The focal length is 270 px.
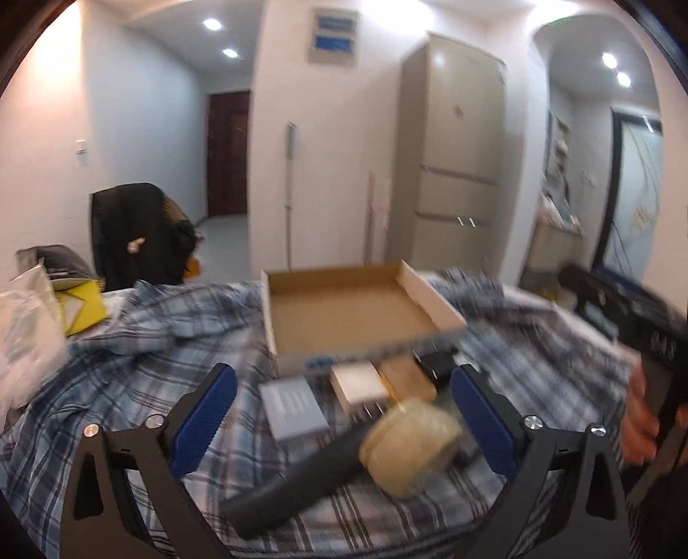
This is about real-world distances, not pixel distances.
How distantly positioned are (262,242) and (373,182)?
849 millimetres

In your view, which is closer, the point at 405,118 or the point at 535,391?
the point at 535,391

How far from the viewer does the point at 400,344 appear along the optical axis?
282 millimetres

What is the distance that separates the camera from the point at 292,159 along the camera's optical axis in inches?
59.40

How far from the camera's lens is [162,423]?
62 mm

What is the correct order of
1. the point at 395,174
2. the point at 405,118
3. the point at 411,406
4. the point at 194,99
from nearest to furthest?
the point at 411,406 → the point at 405,118 → the point at 395,174 → the point at 194,99

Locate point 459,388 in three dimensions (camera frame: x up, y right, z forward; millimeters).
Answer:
(-43, 50, 102)

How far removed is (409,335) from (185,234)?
134.2 cm

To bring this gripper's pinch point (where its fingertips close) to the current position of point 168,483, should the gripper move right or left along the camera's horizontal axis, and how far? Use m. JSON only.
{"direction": "left", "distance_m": 0.042}

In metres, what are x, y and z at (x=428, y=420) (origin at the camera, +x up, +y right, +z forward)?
(-0.086, 0.056, 0.154)

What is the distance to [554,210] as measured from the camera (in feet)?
4.76

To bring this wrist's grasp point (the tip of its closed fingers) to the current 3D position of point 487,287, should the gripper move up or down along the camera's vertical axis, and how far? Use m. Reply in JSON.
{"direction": "up", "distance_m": 0.039}

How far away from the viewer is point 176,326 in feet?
0.94

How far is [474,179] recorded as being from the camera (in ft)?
4.08

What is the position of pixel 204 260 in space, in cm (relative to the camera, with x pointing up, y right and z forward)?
(30.3, -140.5, 240.2)

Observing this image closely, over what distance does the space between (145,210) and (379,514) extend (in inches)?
59.28

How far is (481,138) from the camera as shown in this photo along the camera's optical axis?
3.701 feet

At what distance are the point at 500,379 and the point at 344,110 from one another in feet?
5.59

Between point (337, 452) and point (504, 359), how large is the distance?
0.27 m

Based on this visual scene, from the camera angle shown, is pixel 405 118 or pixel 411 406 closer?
pixel 411 406

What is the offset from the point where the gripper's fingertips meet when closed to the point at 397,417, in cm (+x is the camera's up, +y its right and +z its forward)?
(-5.0, 3.6, 3.0)

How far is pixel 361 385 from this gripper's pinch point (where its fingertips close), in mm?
129

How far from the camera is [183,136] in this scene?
8.450ft

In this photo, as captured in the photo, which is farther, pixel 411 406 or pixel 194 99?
pixel 194 99

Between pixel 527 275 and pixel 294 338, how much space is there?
2489 mm

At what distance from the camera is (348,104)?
139.1 cm

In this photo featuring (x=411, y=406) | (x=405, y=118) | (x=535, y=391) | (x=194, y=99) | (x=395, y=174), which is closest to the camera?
(x=411, y=406)
